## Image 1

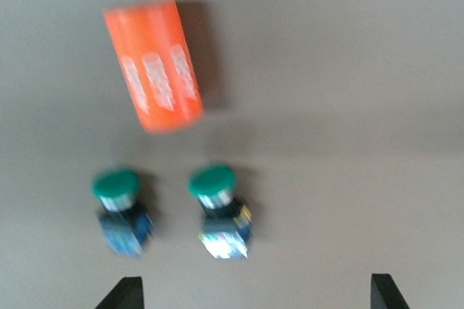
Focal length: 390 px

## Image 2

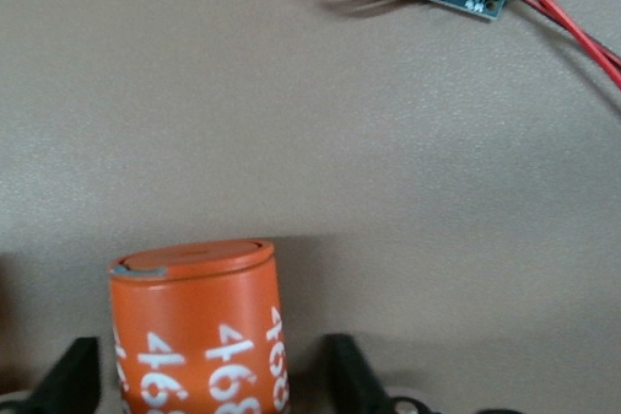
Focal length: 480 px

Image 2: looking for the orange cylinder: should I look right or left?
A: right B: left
B
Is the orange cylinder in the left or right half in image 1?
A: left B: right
A
